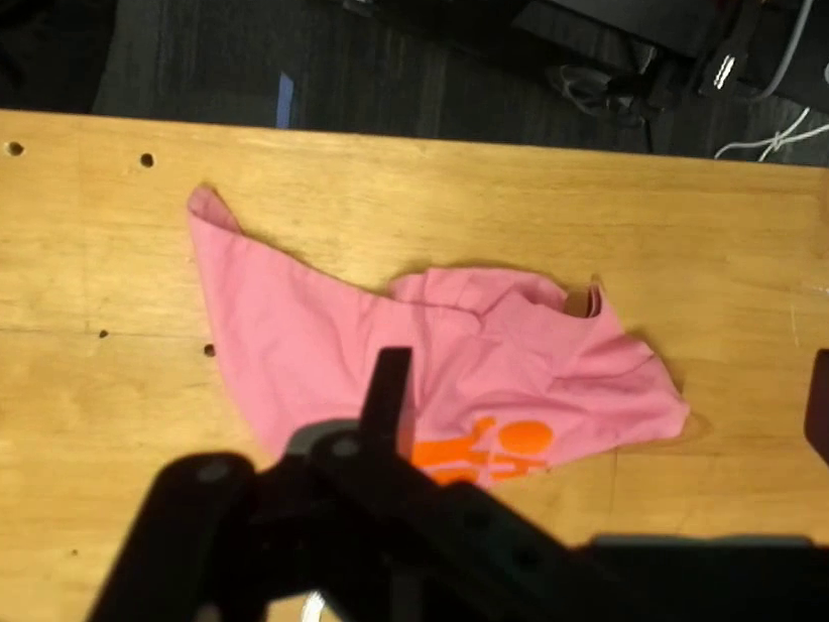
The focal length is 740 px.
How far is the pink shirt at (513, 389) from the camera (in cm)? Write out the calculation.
Physical size ≈ 33.0 cm
Opposite edges: (208, 313), (680, 431)
Apparent size = √((680 − 208)² + (431 − 313)²) = 487 px
Depth = focal length × physical size / apparent size = 740 × 33.0 / 487 = 50.1 cm
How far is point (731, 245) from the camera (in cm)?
52.6
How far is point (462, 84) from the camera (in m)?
1.47
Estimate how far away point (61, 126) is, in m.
0.47
